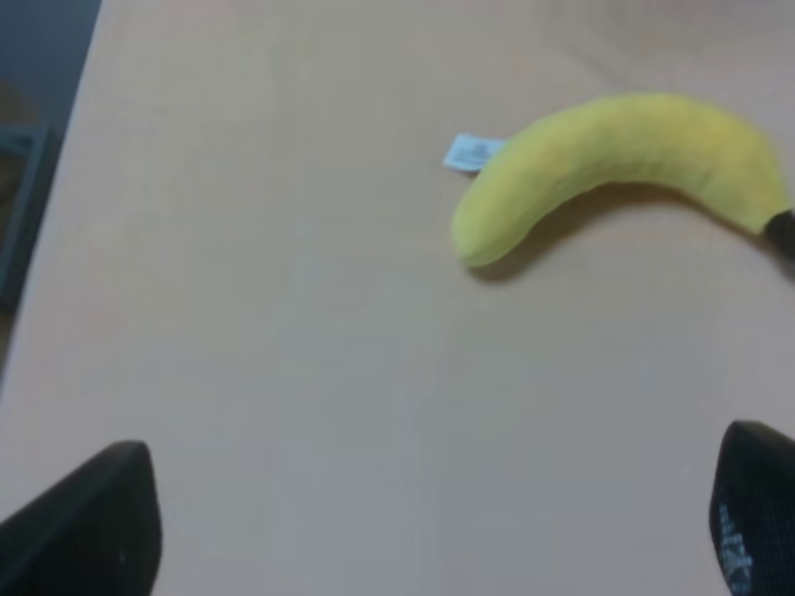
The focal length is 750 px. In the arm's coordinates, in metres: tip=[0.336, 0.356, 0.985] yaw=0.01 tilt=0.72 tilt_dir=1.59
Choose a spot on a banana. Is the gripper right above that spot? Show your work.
Banana: at (621, 155)
Where the gripper would land: (417, 527)
Offset right in the picture ~ 0.104 m
Offset up in the picture ~ 0.176 m
Picture right, in the arm's axes = (cos(yaw), sin(yaw)) = (cos(0.01), sin(0.01)) = (1.000, 0.010)
Picture up, in the arm's axes = (-sin(yaw), cos(yaw)) = (-0.010, 1.000)
Move = offset right * picture right + offset up * picture up = 0.104 * (1.000, 0.010) + 0.176 * (-0.010, 1.000) = (0.102, 0.177) m
Goal = tip + move = (0.336, 0.356) + (0.102, 0.177) = (0.438, 0.533) m
Distance to move = sqrt(0.102**2 + 0.177**2) = 0.204 m
Lined up (within 0.02 m)? 0.204 >= 0.02, so no
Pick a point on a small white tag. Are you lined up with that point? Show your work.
Small white tag: at (471, 153)
Where the gripper would land: (417, 527)
Offset right in the picture ~ 0.033 m
Offset up in the picture ~ 0.202 m
Picture right, in the arm's axes = (cos(yaw), sin(yaw)) = (cos(0.01), sin(0.01)) = (1.000, 0.010)
Picture up, in the arm's axes = (-sin(yaw), cos(yaw)) = (-0.010, 1.000)
Move = offset right * picture right + offset up * picture up = 0.033 * (1.000, 0.010) + 0.202 * (-0.010, 1.000) = (0.031, 0.202) m
Goal = tip + move = (0.336, 0.356) + (0.031, 0.202) = (0.367, 0.558) m
Distance to move = sqrt(0.031**2 + 0.202**2) = 0.204 m
Lined up (within 0.02 m)? 0.204 >= 0.02, so no
